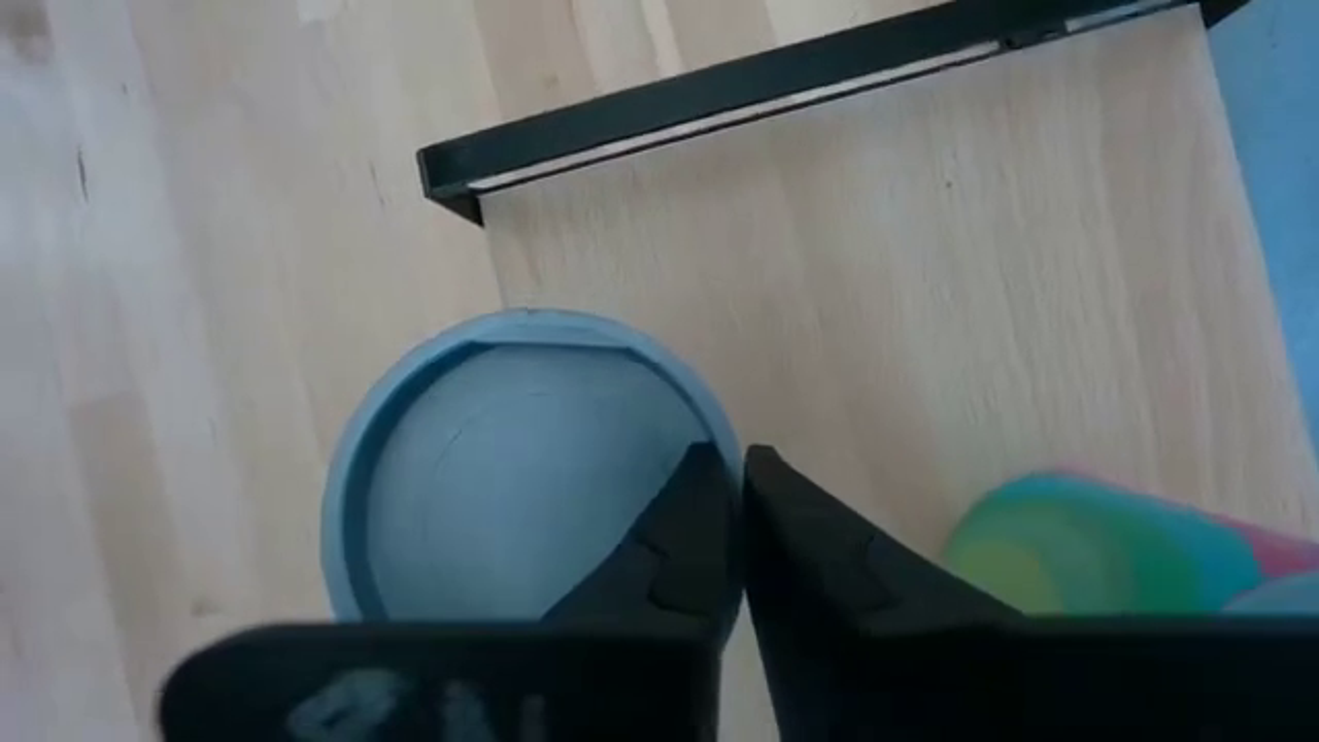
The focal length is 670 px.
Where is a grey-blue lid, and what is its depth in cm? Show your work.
Location: (520, 433)
Edges: (326, 579), (672, 356)
Apparent size = √((672 − 326)² + (579 − 356)²) = 412 px
True size ≈ 6.2 cm
Depth = focal length × true size ÷ apparent size = 670 × 6.2 ÷ 412 = 10.1 cm
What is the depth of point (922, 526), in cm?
17.3
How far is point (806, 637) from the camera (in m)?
0.070
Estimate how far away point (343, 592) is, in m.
0.099
